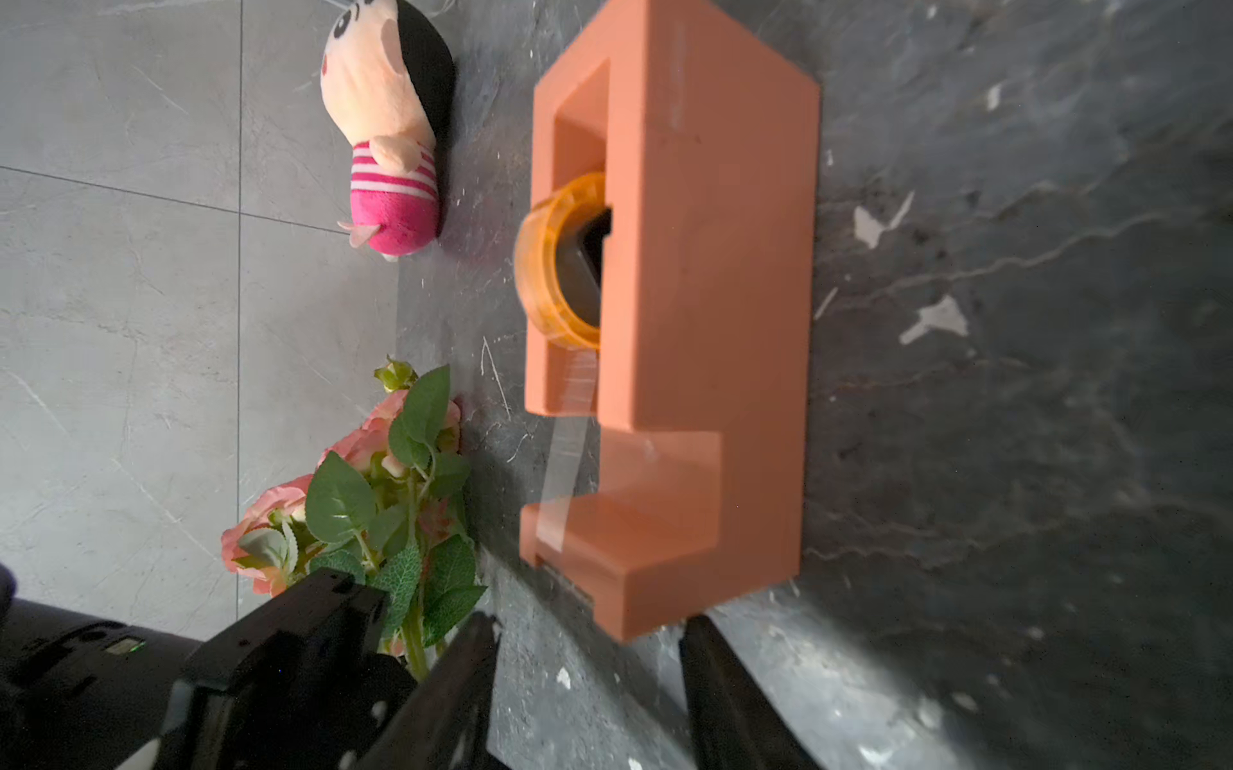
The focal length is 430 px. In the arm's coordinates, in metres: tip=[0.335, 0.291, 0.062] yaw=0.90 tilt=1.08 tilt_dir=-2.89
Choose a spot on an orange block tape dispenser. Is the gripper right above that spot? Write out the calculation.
Orange block tape dispenser: pixel (720, 267)
Spot straight below the gripper: (740, 589)
Gap right in the image ≈ 0.027 m, ignoring height (the point only appears left of the landing spot because of the viewpoint)
Gap up in the image ≈ 0.072 m
Image right, in the arm's axes = (cos(yaw), sin(yaw)) = (cos(0.90), sin(0.90)) = (0.622, 0.783)
Image up, in the arm's axes = (-sin(yaw), cos(yaw)) = (-0.783, 0.622)
Move = gap right · image right + gap up · image up = 0.027 · (0.622, 0.783) + 0.072 · (-0.783, 0.622) = (-0.040, 0.066) m
Goal = tip + move = (0.335, 0.291) + (-0.040, 0.066) = (0.295, 0.357) m
Length of the move = √((-0.040)² + 0.066²) = 0.077 m
Lined up (within 0.02 m)? 0.077 ≥ 0.02, so no
